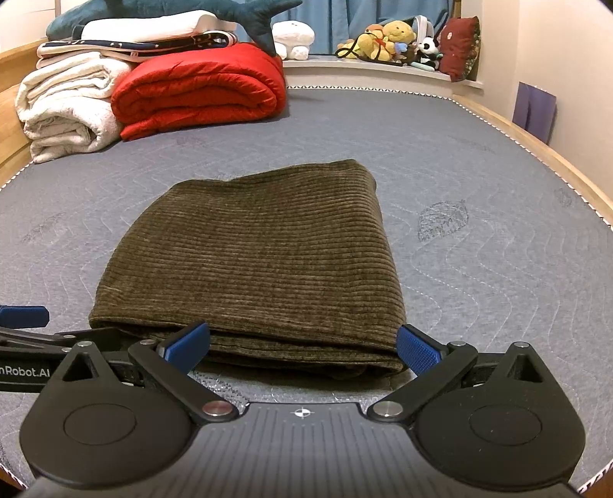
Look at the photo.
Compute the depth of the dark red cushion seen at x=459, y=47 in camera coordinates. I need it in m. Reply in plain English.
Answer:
The dark red cushion seen at x=459, y=47 sits 1.030m from the camera.
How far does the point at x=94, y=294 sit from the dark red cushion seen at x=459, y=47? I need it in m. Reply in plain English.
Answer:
A straight line from the dark red cushion seen at x=459, y=47 to the point at x=94, y=294 would be 1.657m long.
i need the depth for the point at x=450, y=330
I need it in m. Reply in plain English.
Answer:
The depth of the point at x=450, y=330 is 0.273m.
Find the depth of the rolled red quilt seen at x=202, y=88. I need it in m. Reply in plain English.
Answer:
The rolled red quilt seen at x=202, y=88 appears at a camera distance of 0.733m.
